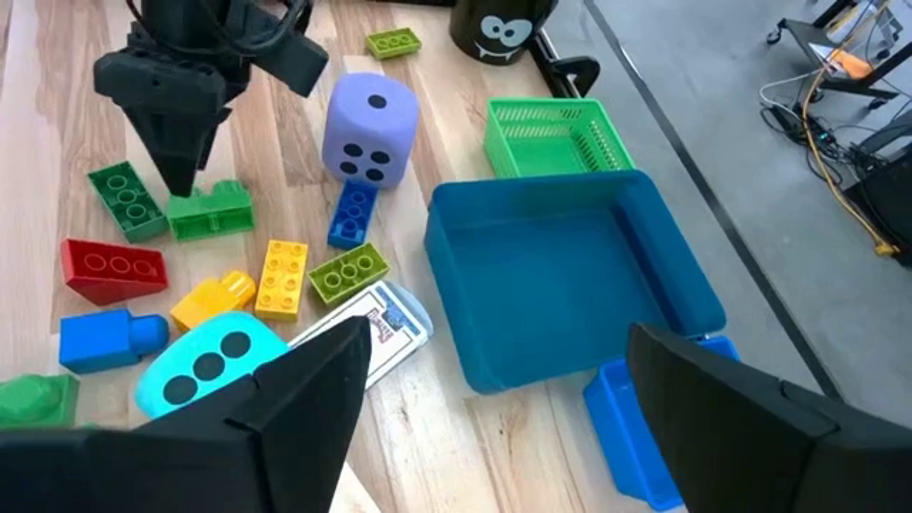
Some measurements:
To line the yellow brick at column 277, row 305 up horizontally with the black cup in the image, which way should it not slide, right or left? left
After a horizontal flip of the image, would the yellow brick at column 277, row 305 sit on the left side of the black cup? no
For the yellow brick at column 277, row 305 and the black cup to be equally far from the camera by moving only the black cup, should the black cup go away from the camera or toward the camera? toward the camera
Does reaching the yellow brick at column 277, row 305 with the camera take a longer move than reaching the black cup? no
